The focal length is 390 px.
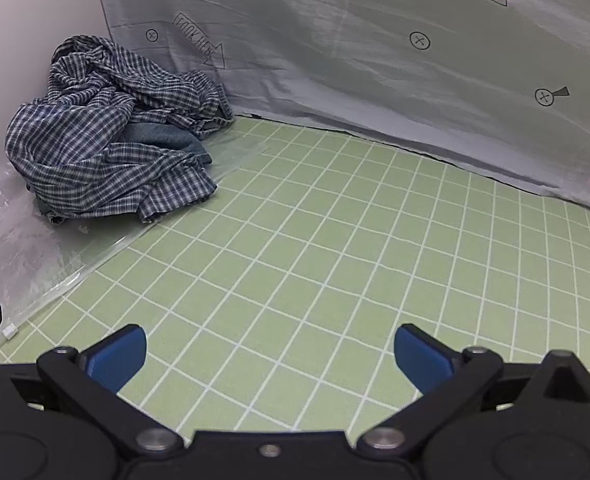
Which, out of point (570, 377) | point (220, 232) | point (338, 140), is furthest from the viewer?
point (338, 140)

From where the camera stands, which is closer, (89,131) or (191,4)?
(89,131)

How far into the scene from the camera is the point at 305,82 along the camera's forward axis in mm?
610

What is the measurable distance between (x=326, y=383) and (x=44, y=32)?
2.365 feet

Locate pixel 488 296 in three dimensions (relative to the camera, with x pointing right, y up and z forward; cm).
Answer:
(19.2, -5.7, 35.7)

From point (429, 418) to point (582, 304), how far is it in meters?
0.399

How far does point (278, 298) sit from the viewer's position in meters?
0.366

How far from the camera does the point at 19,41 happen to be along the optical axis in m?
0.495

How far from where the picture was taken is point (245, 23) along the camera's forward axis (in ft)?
1.922

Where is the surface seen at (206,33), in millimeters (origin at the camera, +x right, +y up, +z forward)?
(-157, 375, 634)

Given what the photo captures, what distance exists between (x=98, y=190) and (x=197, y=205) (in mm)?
125

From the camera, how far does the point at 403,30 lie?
0.469m

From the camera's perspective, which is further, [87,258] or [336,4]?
[336,4]

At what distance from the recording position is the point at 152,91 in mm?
521

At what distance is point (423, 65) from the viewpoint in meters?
0.490

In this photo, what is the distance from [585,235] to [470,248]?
0.616ft

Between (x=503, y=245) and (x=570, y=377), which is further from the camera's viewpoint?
(x=503, y=245)

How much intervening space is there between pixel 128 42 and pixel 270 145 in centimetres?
42.5

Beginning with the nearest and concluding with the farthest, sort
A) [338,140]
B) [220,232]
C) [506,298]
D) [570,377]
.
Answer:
[570,377], [506,298], [220,232], [338,140]

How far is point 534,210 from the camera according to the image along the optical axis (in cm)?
45.1

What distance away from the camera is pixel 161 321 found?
1.141 feet

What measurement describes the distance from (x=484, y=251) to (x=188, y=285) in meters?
0.318

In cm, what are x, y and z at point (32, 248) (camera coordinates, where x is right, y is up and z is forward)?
(-33.4, -1.3, 42.3)
